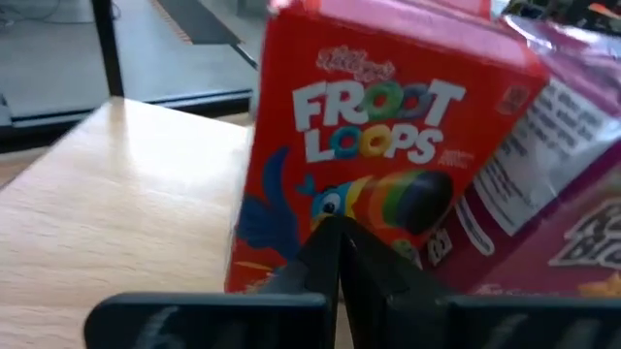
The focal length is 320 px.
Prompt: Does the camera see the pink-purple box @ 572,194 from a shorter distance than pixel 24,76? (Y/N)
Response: Y.

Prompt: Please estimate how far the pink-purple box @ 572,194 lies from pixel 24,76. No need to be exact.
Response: 2281 millimetres.

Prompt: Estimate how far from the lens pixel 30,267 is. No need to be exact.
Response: 135 millimetres.

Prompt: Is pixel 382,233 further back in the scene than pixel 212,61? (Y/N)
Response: N.

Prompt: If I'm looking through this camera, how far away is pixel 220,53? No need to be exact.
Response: 2411 millimetres.

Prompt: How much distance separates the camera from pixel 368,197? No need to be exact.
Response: 102 millimetres.

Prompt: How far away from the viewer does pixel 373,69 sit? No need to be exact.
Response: 76 millimetres.

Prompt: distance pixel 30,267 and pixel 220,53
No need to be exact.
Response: 2552 millimetres.

